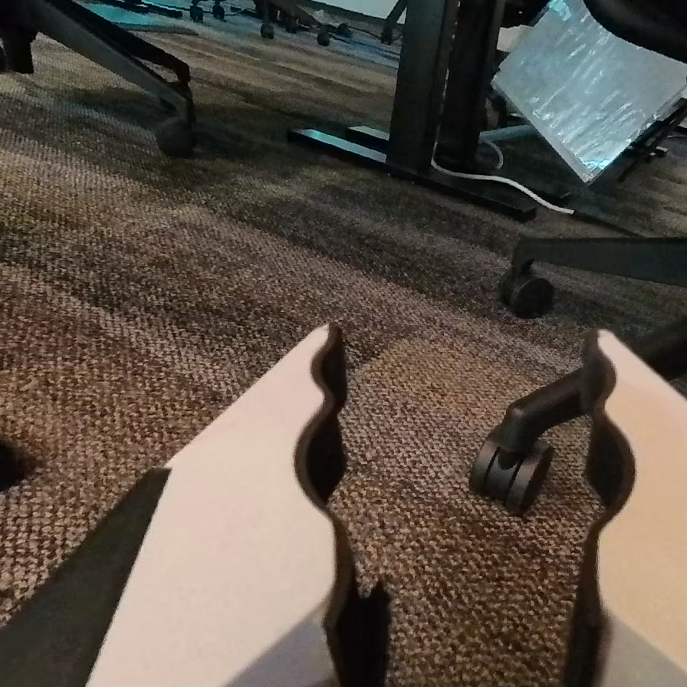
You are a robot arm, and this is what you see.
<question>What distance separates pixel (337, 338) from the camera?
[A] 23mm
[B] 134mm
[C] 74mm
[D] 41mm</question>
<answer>B</answer>
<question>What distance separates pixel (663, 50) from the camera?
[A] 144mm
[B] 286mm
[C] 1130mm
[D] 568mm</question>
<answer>D</answer>
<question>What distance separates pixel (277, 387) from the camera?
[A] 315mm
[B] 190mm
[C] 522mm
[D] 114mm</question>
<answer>D</answer>
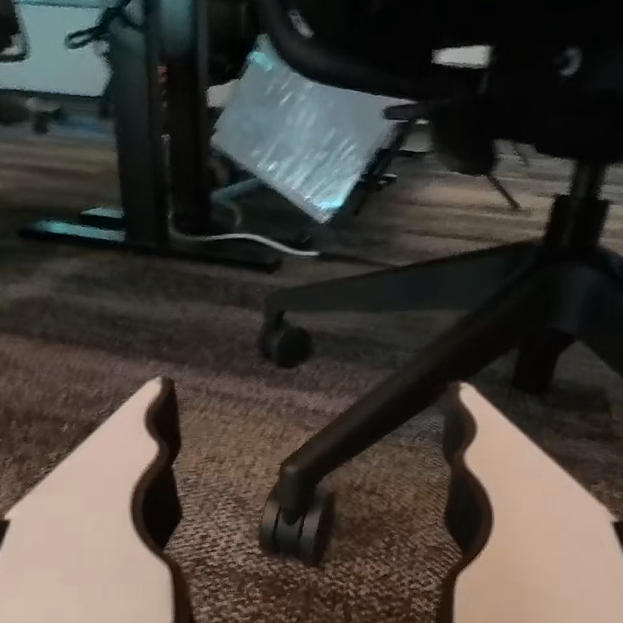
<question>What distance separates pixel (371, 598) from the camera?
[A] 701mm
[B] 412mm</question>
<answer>B</answer>
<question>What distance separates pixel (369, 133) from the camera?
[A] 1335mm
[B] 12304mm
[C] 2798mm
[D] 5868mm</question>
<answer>A</answer>
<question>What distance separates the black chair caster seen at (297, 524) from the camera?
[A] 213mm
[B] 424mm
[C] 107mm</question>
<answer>B</answer>
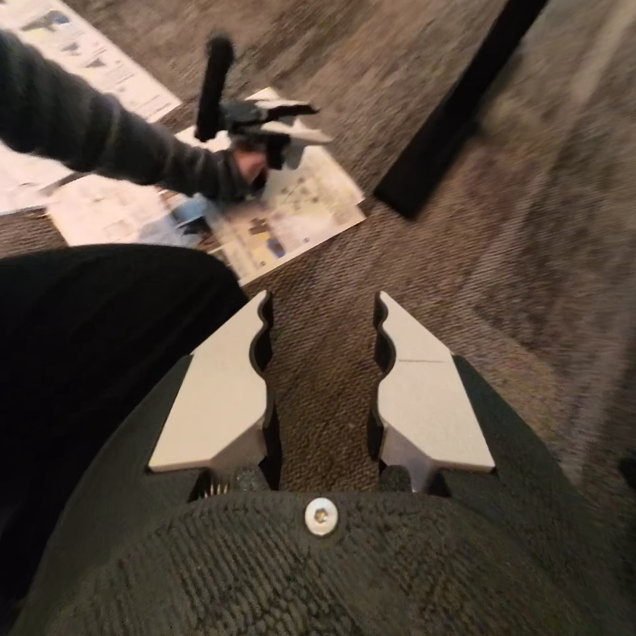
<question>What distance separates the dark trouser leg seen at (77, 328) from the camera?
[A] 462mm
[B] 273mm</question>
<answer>B</answer>
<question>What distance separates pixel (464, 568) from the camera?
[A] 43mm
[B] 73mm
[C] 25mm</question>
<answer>A</answer>
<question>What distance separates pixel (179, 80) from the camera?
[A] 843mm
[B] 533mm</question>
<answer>B</answer>
